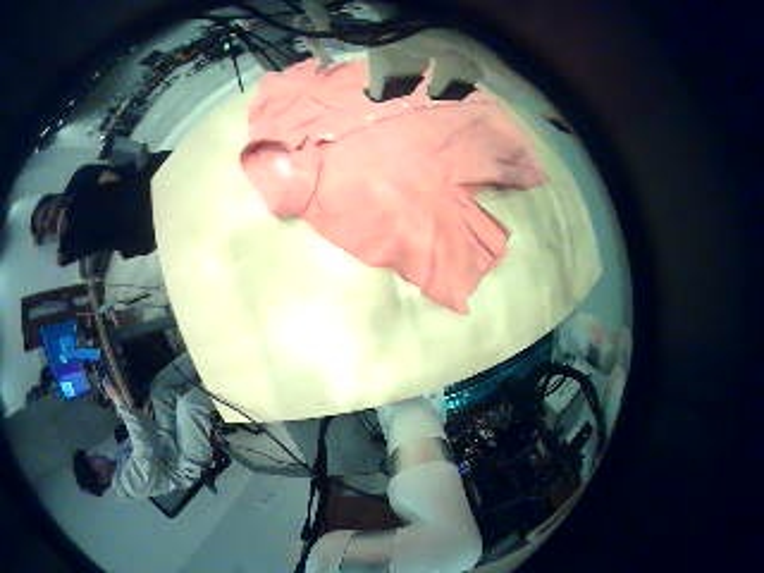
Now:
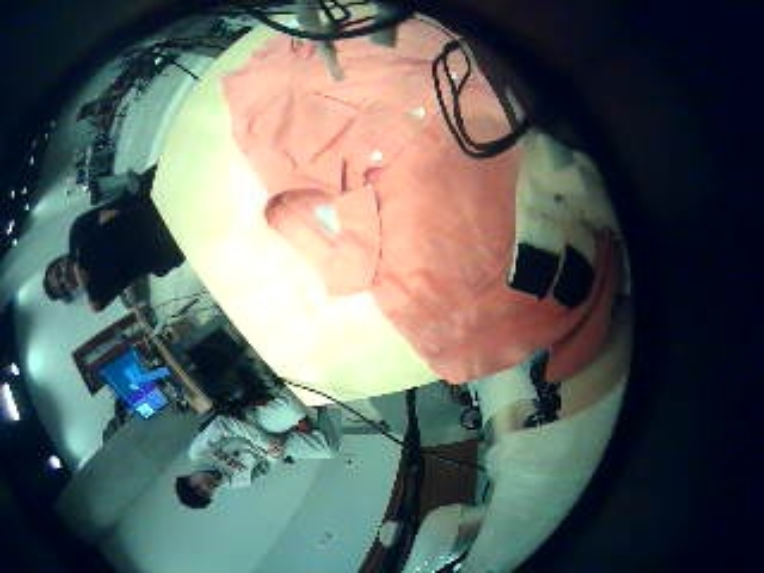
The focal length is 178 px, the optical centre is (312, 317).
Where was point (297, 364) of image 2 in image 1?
[224, 376]
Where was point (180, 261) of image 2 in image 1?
[150, 249]
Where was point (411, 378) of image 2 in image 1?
[324, 407]
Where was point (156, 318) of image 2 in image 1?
[105, 297]
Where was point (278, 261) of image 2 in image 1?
[232, 276]
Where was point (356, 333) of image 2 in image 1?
[281, 355]
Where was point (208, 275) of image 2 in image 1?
[170, 271]
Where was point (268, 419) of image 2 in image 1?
[187, 436]
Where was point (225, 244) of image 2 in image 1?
[195, 248]
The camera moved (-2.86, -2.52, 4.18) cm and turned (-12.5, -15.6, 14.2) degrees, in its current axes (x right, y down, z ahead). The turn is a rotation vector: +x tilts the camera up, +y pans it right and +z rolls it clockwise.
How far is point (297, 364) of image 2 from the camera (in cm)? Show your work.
Same point in image 1: (224, 376)
Lens distortion: too large to triangulate
Depth by eye: about 37.7 cm
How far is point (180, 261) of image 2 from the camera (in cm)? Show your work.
Same point in image 1: (150, 249)
Lens distortion: too large to triangulate
Depth by eye: about 97.3 cm
